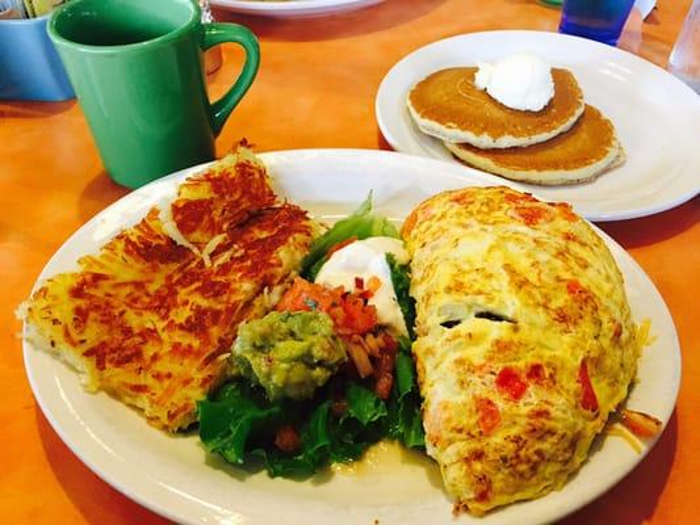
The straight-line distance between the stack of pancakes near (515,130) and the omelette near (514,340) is 23.2 cm.
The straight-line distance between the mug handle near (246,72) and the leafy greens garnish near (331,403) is 23.7 cm.
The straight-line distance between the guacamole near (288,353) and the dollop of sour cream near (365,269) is 8.0 cm.
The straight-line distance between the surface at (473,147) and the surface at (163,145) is 19.7 cm.
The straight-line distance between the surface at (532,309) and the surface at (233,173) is 19.6 cm.
